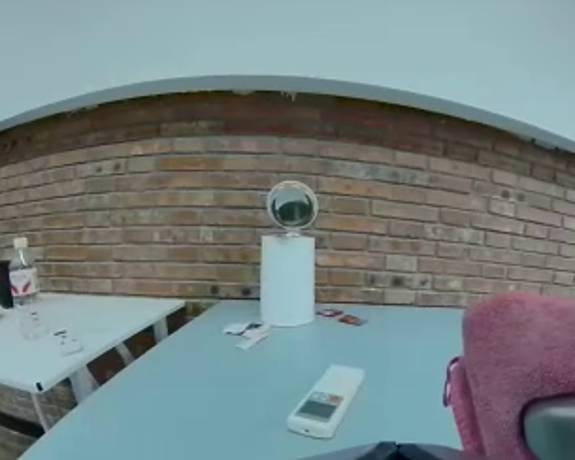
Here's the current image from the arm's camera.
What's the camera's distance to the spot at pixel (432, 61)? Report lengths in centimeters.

Around 76.3 centimeters

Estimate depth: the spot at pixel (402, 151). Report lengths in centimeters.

Around 90.0 centimeters

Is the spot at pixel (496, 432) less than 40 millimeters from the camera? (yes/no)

No

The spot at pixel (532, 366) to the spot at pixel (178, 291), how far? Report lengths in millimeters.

Around 1055 millimeters

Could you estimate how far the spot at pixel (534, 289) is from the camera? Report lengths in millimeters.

Around 791 millimeters

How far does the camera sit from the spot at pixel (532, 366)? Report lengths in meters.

Around 0.068 meters

